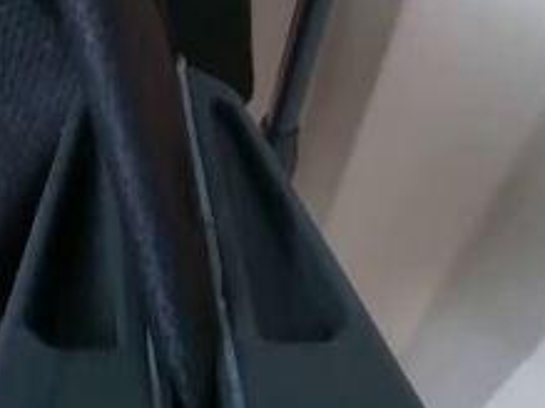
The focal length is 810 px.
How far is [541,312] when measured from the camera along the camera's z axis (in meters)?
0.803

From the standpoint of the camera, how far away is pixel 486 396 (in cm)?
91.5

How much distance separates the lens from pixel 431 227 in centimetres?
83.9

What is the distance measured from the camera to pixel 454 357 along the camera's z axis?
92.0 centimetres

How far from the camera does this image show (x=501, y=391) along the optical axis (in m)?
0.892

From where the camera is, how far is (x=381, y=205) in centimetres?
85.5

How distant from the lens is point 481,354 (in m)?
0.889

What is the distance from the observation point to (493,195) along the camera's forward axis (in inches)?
30.41

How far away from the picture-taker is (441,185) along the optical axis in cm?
79.7
